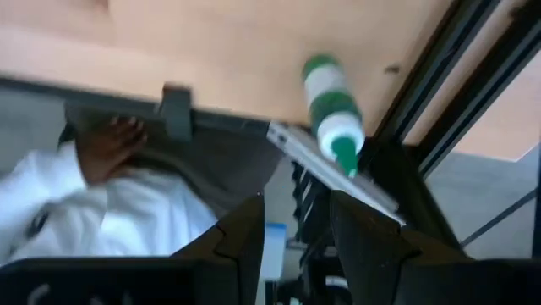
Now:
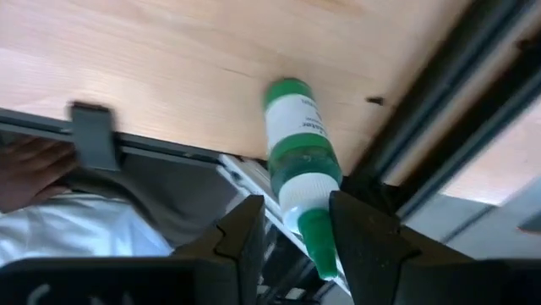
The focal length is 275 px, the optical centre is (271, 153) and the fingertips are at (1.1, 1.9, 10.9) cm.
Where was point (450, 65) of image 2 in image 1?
[452, 33]
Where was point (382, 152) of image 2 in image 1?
[400, 113]
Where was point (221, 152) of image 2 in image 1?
[270, 119]
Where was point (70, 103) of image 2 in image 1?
[162, 85]
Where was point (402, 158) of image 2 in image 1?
[416, 116]
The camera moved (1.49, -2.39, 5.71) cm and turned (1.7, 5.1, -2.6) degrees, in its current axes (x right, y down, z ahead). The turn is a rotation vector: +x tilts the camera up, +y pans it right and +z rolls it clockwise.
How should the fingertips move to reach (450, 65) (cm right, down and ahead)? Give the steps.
Match in image 1: (452, 33)
Lens distortion: small
Without the rotation = (452, 33) rotated by (-1.7, -5.1, 2.6) degrees = (422, 56)
Disparity in x = 422 - 450 = -28 px
Pixels from centre = 422 - 271 = 151 px
Depth = (focal length * move right - pixels from centre * move ahead) / disparity = (275 * 1.49 - 151 * 5.71) / (-28) = (409.75 - 862.21) / (-28) = -452.46 / (-28) = 16.2 cm
Right of the camera = (x - centre x) * depth / focal length = (450 - 271) * 16.2 / 275 = 10.5 cm
Down from the camera = (y - centre y) * depth / focal length = (65 - 153) * 16.2 / 275 = -5.2 cm
From the fingertips = (right, down, depth) - fingertips = (10.5, -5.2, 16.2) - (1.1, 1.9, 10.9) = (9.4, -7.1, 5.3) cm
Between the fingers? no
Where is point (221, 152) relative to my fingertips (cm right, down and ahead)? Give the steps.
Match in image 1: (270, 119)
Lens distortion: small
Without the rotation = (270, 119) rotated by (-1.7, -5.1, 2.6) degrees = (247, 127)
Disparity in x = 247 - 221 = 26 px
Pixels from centre = 247 - 271 = -24 px
Depth = (focal length * move right - pixels from centre * move ahead) / disparity = (275 * 1.49 - (-24) * 5.71) / 26 = (409.75 - (-137.04)) / 26 = 546.79 / 26 = 21.0 cm
Right of the camera = (x - centre x) * depth / focal length = (221 - 271) * 21.0 / 275 = -3.8 cm
Down from the camera = (y - centre y) * depth / focal length = (152 - 153) * 21.0 / 275 = -0.1 cm
From the fingertips = (right, down, depth) - fingertips = (-3.8, -0.1, 21.0) - (1.1, 1.9, 10.9) = (-4.9, -2.0, 10.1) cm
Between the fingers? no
